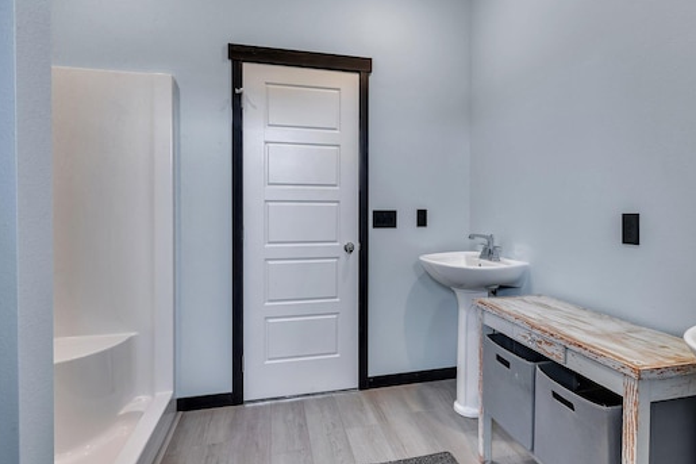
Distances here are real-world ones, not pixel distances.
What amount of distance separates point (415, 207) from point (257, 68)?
4.26 feet

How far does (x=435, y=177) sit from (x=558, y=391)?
5.08 ft

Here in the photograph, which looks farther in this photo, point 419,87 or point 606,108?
point 419,87

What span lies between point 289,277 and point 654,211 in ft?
6.10

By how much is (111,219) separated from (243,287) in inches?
30.4

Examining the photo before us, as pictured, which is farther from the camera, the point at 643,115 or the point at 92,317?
the point at 92,317

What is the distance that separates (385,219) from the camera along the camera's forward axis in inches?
97.5

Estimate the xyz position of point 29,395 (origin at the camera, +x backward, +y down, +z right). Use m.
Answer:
(-0.81, 0.31, -0.61)

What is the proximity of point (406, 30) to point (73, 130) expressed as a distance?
1.99 m

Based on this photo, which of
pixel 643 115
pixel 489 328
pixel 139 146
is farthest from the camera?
pixel 139 146

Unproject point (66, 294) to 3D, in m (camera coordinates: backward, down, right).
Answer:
(-2.09, 0.31, -1.42)

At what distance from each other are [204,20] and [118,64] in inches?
20.6

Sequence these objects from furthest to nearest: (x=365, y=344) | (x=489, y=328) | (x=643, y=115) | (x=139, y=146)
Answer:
(x=365, y=344)
(x=139, y=146)
(x=489, y=328)
(x=643, y=115)

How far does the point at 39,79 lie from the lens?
0.83m

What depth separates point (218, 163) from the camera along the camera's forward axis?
227 centimetres

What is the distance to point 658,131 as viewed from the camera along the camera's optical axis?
4.17 ft

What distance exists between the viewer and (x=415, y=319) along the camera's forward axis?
2571 millimetres

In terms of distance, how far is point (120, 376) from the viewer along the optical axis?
2039 millimetres

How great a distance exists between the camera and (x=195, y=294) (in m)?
2.30

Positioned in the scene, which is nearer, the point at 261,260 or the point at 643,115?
the point at 643,115

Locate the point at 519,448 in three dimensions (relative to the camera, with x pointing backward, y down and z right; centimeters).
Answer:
(-188, 105, 84)

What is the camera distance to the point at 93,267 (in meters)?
2.10

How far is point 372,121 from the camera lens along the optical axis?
7.98 feet
